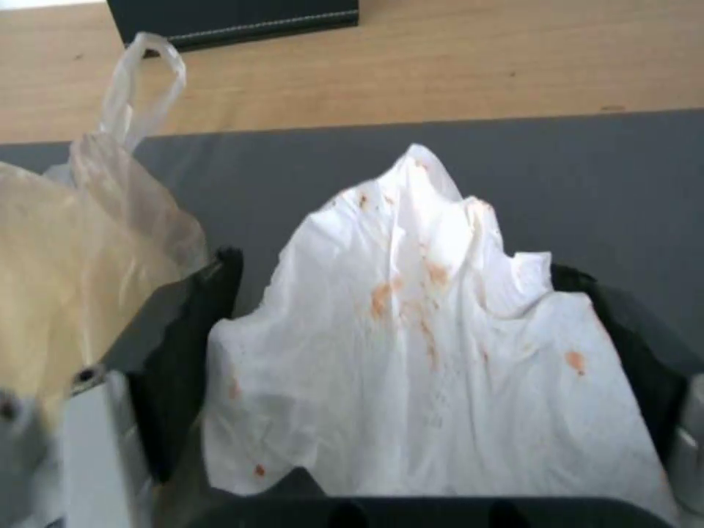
depth of point (464, 61) - 27 cm
point (578, 109) camera range - 22 cm
closer to viewer point (539, 96) vs point (58, 60) - Point (539, 96)
point (323, 70) or point (204, 171) in front - Point (204, 171)
camera range to point (67, 93) - 29 cm
point (58, 60) distance from point (539, 96) - 41 cm
